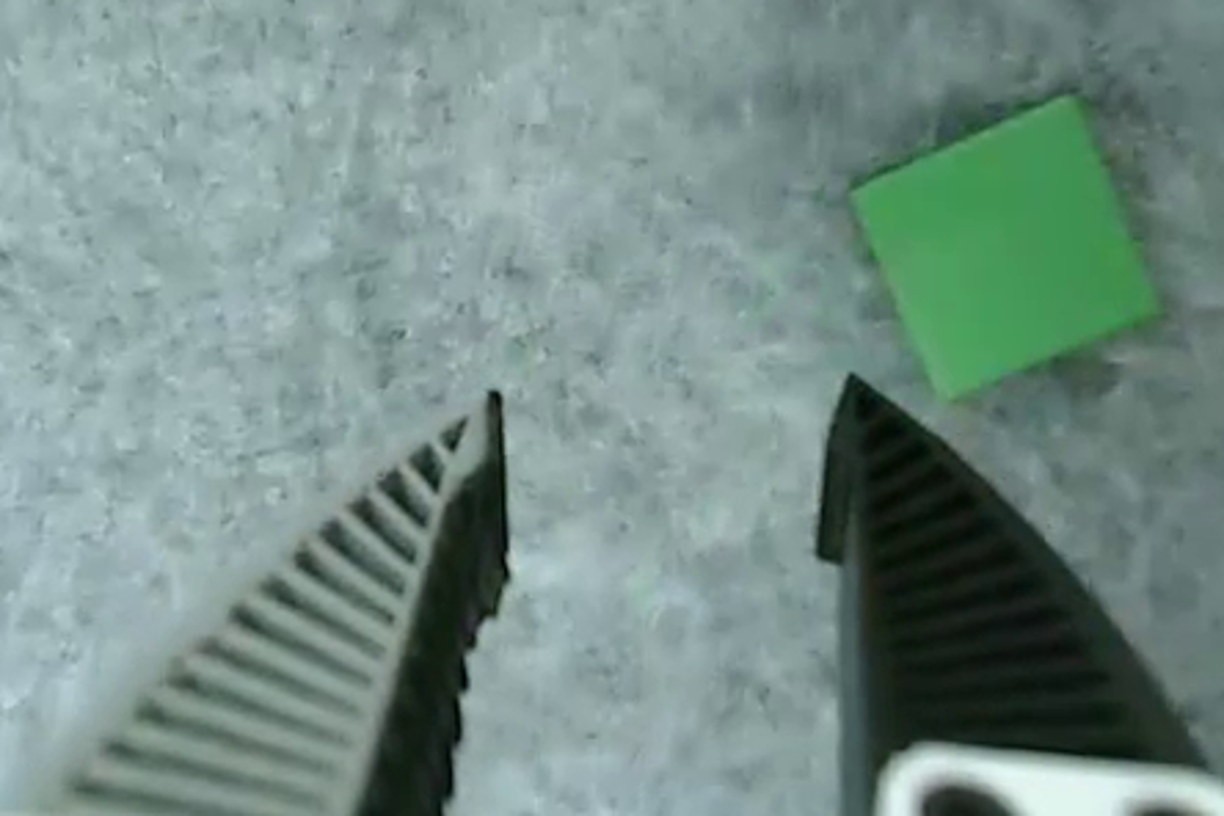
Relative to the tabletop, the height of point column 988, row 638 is eleven centimetres.
